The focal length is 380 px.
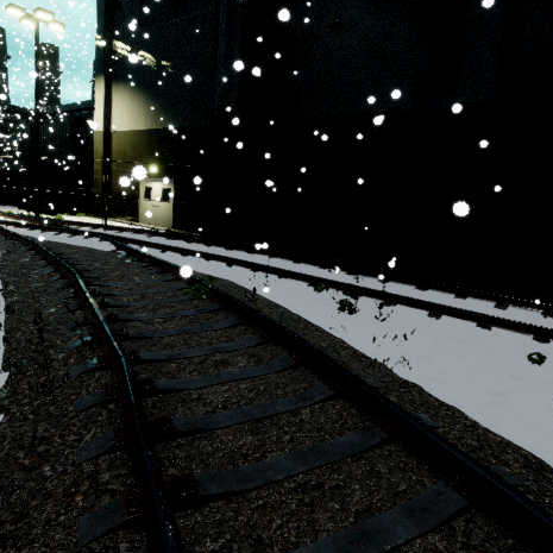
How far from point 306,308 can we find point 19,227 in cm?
1228

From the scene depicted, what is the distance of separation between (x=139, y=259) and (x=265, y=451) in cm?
812

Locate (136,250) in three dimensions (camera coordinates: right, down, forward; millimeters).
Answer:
(-3884, -768, 10662)

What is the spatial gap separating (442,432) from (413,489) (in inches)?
35.5

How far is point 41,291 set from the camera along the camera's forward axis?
23.4 feet

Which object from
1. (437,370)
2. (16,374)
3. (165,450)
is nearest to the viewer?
(165,450)

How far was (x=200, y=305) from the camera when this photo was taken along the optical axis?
272 inches

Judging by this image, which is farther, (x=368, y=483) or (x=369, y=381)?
(x=369, y=381)

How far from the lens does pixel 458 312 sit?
7.15m

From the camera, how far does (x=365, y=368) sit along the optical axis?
16.2ft

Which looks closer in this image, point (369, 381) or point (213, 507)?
point (213, 507)

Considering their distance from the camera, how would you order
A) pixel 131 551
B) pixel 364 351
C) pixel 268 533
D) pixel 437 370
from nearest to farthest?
pixel 131 551 → pixel 268 533 → pixel 437 370 → pixel 364 351

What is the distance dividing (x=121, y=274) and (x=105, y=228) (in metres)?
7.74

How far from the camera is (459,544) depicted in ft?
8.21

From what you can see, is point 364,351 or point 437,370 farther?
point 364,351

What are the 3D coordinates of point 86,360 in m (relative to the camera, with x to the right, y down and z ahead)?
(-2.16, 0.94, 4.51)

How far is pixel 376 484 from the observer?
296 cm

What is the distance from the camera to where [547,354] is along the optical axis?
583 cm

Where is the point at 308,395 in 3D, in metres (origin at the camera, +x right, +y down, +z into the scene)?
(0.34, 1.21, 4.06)

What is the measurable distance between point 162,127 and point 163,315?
15.5 m

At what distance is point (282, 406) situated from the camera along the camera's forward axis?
3.87 m

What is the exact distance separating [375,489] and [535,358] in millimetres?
4106

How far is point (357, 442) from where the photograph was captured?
336cm
